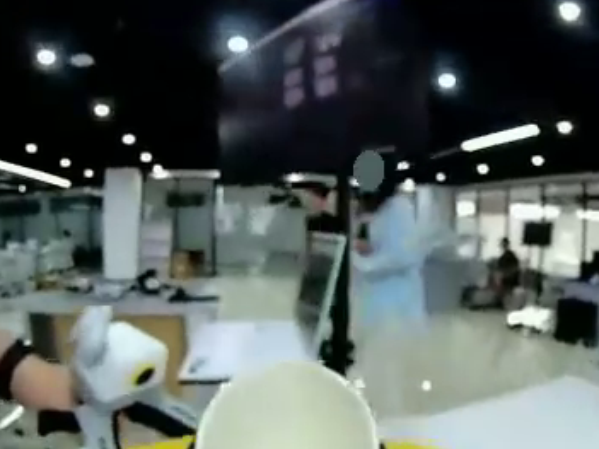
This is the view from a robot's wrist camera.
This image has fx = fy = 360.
From the camera's point of view, is the surface at [238, 125] more than 210 cm away?
no
Which sits closer to the camera, the surface at [151, 408] or the surface at [483, 439], in this frame?
the surface at [151, 408]
Please compute the straight-line distance between the surface at [318, 432] and the surface at [238, 125].
83 cm
depth of the surface at [345, 280]
76 cm
